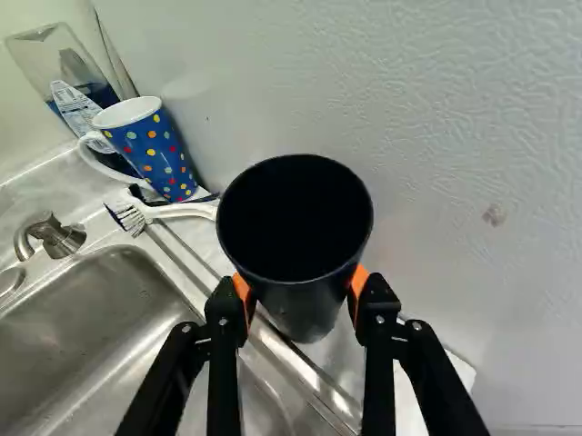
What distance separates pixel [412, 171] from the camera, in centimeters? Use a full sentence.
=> The camera is separated from pixel [412, 171] by 12.5 cm.
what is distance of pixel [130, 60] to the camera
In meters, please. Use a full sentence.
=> Along the camera's viewing axis, pixel [130, 60] is 0.290 m out.
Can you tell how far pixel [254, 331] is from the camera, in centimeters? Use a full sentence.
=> In this image, the depth of pixel [254, 331] is roughly 23.4 cm.
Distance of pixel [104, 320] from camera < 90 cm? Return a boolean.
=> true
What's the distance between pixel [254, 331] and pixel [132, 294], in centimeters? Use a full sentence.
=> As the crow flies, pixel [254, 331] to pixel [132, 294] is 27.9 cm.
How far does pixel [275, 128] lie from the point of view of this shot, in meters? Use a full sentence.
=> Along the camera's viewing axis, pixel [275, 128] is 0.182 m out.
